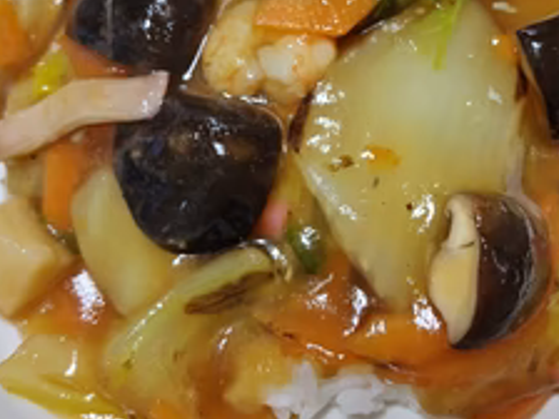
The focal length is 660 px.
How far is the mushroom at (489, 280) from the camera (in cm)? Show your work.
Edge pixels: (477, 194), (477, 347)
Physical size: about 4.1 cm
Apparent size = 347 - 194 = 153 px
Depth = focal length * physical size / apparent size = 660 * 4.1 / 153 = 17.7 cm
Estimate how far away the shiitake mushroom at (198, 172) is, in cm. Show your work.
Edge pixels: (112, 160), (279, 160)
Physical size: about 4.3 cm
Apparent size = 279 - 112 = 167 px
Depth = focal length * physical size / apparent size = 660 * 4.3 / 167 = 17.0 cm
